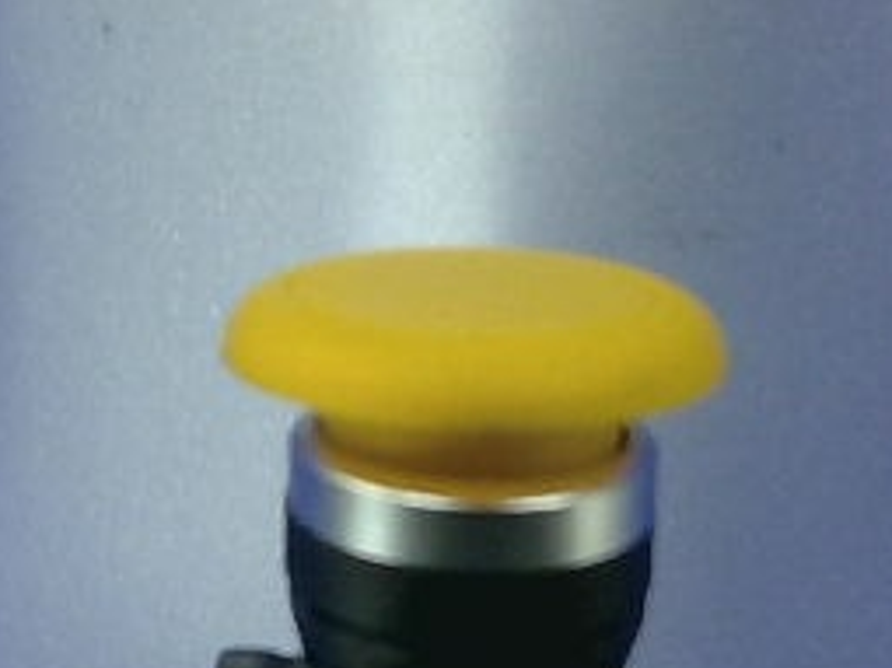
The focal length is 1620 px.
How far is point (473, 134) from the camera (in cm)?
24.9
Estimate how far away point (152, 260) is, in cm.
25.1
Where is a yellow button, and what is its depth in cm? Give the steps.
Pixel: (446, 368)
Endpoints: (239, 370), (722, 370)
Span in the image = 722 - 239 = 483 px
Physical span: about 4.1 cm
Depth = focal length * physical span / span in the image = 1620 * 4.1 / 483 = 13.8 cm
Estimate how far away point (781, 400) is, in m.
0.255
